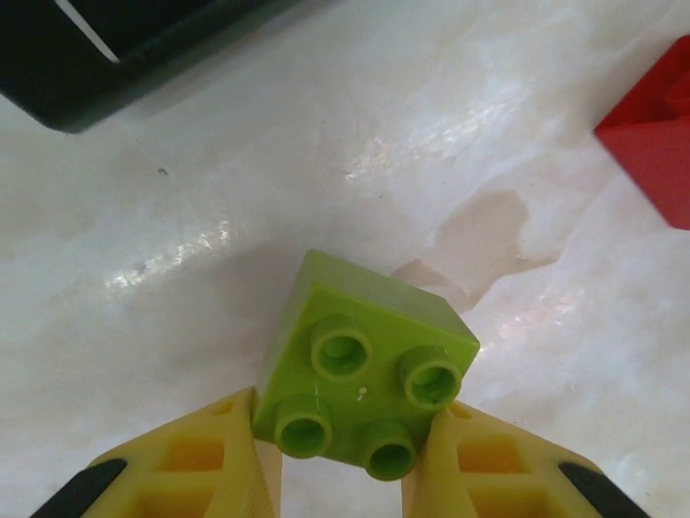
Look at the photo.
In this photo, does the spot at (372,404) lie less than 4.9 cm from the point the shot was taken from? Write 1 for yes and 0 for no.
0

Camera-to-spot at (525,105) range? Give it in cm.
10.5 cm

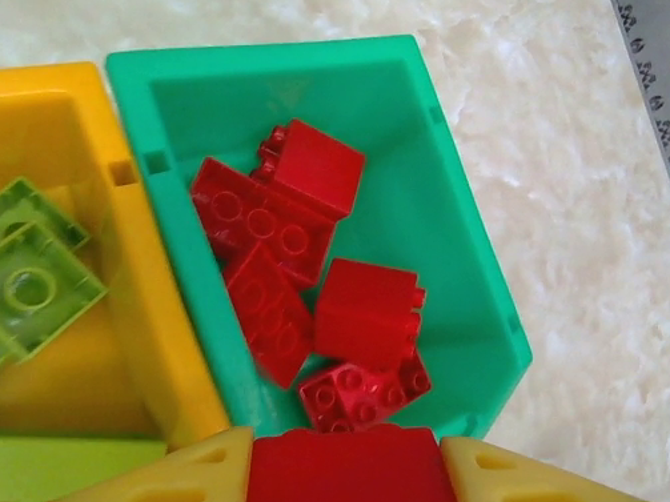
In this photo, does the spot at (327,15) lie less than 50 cm from the point the shot was taken from? Write 1 for yes and 0 for no.
1

Camera-to-spot at (261,152) range? Give it in cm.
23.4 cm

